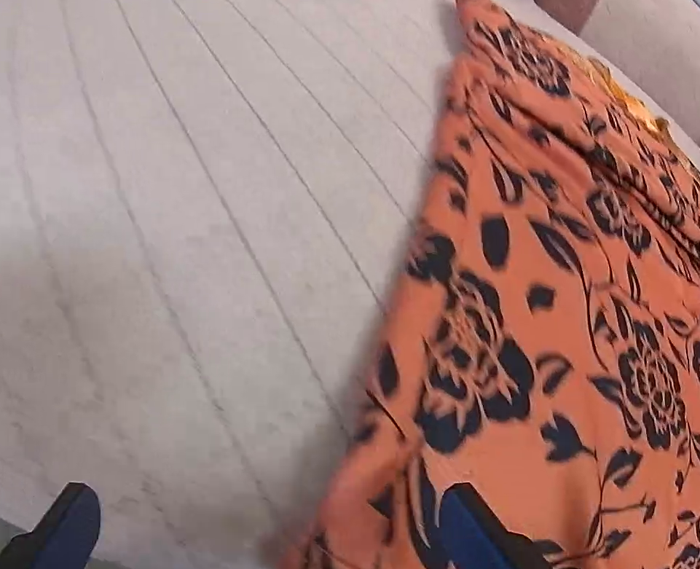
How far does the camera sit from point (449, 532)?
0.318 ft

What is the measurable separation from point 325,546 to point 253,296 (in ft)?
0.300

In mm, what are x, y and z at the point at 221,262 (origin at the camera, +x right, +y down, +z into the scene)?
(-48, -9, 164)

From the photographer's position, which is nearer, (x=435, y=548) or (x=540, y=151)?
(x=435, y=548)

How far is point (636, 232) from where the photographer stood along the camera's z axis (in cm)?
26.9

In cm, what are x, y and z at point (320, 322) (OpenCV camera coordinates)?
(-1.1, 1.4, 16.7)

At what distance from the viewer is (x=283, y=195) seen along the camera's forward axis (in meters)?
0.187

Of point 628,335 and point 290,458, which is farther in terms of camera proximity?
point 628,335

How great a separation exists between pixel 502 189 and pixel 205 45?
0.590ft

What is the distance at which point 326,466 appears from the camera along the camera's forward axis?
0.145m

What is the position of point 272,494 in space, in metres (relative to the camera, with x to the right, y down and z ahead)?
(-0.024, 0.069, 0.134)

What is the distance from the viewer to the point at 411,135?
9.20 inches

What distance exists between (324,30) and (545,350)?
232 mm

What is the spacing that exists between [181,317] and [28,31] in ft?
0.768

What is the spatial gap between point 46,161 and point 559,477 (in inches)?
10.36

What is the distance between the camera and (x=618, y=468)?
17.9cm

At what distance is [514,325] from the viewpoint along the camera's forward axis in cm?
18.5

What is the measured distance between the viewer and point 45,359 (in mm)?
127

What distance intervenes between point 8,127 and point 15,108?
0.048 ft

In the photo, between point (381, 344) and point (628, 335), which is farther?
point (628, 335)

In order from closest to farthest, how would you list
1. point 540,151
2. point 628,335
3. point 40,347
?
1. point 40,347
2. point 628,335
3. point 540,151

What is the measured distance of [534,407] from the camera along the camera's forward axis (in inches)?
6.78

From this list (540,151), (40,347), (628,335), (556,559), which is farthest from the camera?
(540,151)
